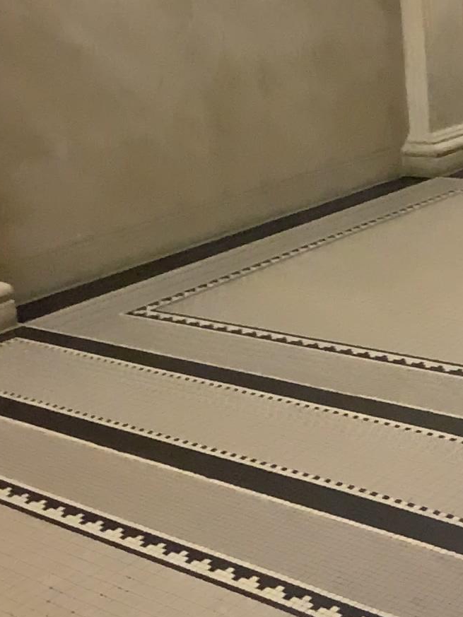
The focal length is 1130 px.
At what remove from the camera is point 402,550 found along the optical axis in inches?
114

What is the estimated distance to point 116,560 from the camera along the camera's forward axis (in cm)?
296

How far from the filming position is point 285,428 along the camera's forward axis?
3.71 meters

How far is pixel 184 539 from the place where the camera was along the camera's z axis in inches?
120

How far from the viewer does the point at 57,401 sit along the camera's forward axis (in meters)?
4.11

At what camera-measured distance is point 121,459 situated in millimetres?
3584

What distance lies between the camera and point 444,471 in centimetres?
329

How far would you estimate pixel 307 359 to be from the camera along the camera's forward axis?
14.1 ft
